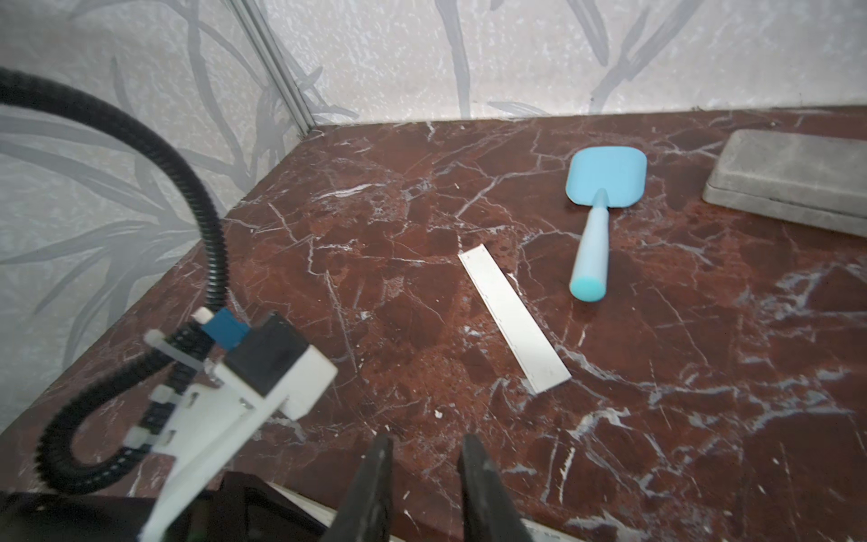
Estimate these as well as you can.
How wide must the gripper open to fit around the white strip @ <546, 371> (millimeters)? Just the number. 29
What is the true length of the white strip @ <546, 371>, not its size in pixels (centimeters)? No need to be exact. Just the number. 15
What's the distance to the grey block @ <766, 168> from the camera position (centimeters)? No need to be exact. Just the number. 25
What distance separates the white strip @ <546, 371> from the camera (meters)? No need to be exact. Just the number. 0.23
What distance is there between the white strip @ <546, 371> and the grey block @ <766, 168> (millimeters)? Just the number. 242
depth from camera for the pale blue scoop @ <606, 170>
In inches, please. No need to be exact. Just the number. 13
